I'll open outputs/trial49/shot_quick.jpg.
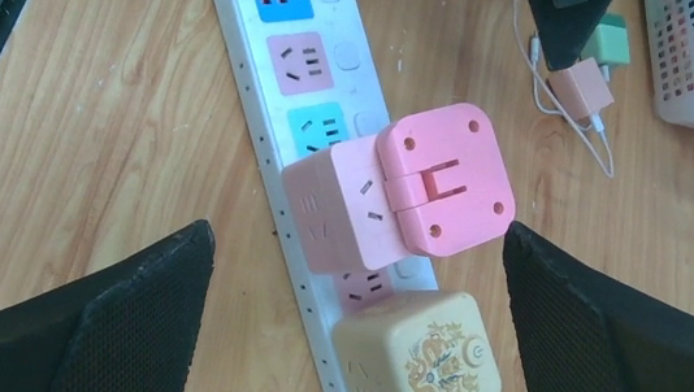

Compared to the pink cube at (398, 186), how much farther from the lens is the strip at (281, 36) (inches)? 2.4 in.
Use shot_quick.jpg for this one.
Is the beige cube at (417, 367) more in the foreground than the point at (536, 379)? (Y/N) N.
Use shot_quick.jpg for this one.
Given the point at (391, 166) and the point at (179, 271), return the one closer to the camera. The point at (179, 271).
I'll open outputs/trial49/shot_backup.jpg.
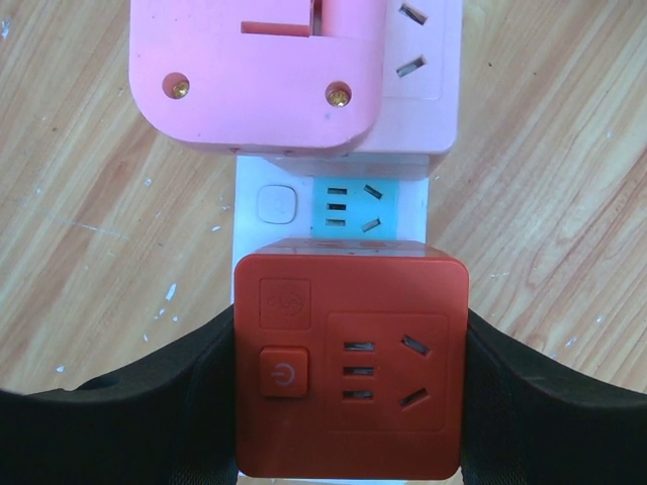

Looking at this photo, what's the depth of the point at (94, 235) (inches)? 8.7 in.
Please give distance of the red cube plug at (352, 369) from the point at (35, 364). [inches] 7.7 in.
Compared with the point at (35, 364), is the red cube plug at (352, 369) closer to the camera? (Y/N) Y.
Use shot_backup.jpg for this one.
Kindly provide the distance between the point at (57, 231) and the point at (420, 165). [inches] 7.3 in.
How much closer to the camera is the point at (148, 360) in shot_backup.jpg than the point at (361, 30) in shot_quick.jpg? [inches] 9.4 in.
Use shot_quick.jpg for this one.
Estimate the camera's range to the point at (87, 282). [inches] 4.1 in.
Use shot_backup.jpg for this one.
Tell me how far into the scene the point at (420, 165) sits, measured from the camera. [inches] 5.2 in.
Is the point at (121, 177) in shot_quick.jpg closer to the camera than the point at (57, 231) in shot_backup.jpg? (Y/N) N.
